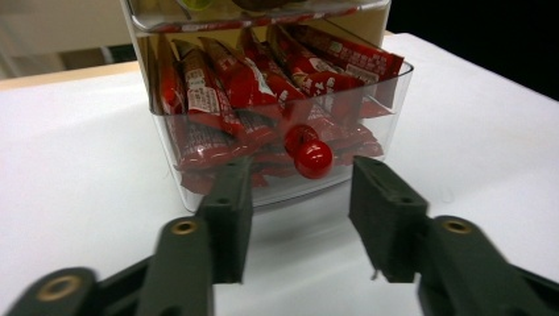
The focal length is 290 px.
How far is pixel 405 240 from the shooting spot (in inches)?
2.81

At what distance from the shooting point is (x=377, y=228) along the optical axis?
0.077 m

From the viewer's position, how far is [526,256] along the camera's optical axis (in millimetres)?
153

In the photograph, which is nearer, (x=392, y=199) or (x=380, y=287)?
(x=392, y=199)

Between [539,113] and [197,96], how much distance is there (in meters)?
0.304

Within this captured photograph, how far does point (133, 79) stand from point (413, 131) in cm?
29.1

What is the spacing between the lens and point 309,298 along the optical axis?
0.136 metres

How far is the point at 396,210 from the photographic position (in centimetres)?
7.0

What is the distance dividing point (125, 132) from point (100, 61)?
6.656ft

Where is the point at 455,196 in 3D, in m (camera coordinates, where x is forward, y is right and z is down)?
(0.185, 0.114, 0.025)

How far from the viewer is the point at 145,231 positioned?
0.540 feet

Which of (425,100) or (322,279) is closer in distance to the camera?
(322,279)

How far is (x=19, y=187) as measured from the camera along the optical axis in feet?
0.628

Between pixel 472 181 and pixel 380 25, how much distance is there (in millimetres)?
125

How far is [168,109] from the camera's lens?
0.103 m

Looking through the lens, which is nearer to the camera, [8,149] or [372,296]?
[372,296]

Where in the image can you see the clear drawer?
[277,119]

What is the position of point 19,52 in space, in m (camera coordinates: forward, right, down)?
(1.144, -1.047, -0.428)
